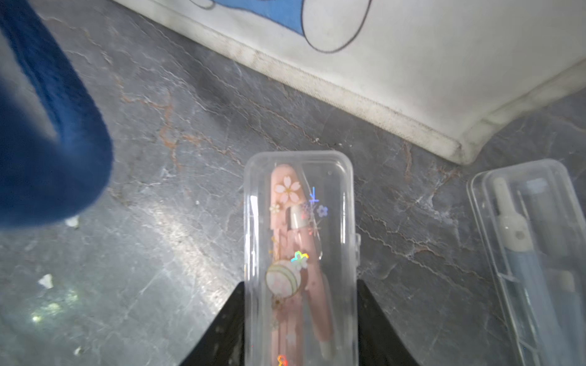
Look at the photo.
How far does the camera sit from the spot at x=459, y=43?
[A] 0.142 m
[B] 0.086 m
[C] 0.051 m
B
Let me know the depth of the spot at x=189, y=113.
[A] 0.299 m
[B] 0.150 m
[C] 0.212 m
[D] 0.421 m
B
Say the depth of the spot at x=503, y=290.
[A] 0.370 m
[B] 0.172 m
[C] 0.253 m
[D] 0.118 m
D
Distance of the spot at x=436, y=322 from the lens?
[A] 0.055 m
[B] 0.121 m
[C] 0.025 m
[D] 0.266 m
B
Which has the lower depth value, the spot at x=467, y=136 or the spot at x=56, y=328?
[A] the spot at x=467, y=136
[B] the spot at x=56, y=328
A
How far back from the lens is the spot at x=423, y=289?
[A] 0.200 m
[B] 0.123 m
B
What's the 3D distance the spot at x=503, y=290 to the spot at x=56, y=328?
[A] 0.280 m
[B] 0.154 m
A
